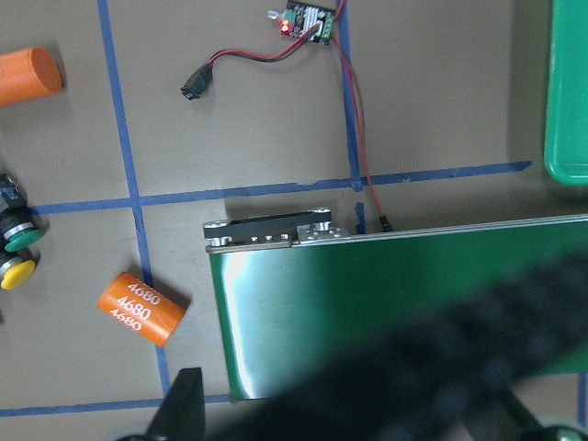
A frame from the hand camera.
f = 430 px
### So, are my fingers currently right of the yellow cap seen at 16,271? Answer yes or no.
Yes

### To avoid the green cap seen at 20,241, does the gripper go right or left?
Right

